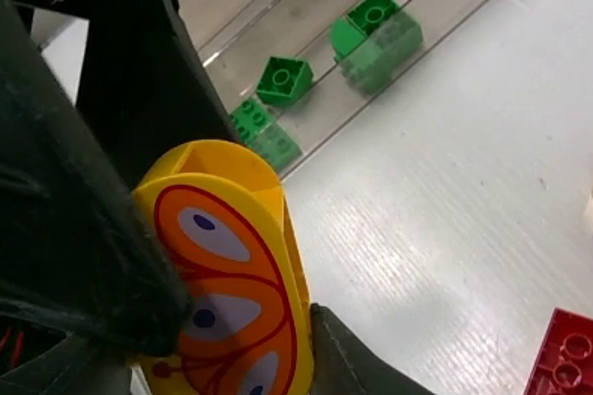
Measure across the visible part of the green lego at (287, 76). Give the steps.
Physical span ≈ 3.9 cm
Opposite edges: (276, 105), (295, 59)
Apparent span = √((295 − 276)² + (105 − 59)²) = 50 px
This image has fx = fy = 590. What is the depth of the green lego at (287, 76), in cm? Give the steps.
Distance = focal length × physical span ÷ apparent span = 590 × 3.9 ÷ 50 = 46.0 cm
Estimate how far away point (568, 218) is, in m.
0.343
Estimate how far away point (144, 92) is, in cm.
18.2
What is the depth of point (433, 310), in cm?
35.6
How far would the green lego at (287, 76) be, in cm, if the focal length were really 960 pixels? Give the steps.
Distance = focal length × physical span ÷ apparent span = 960 × 3.9 ÷ 50 = 74.9 cm
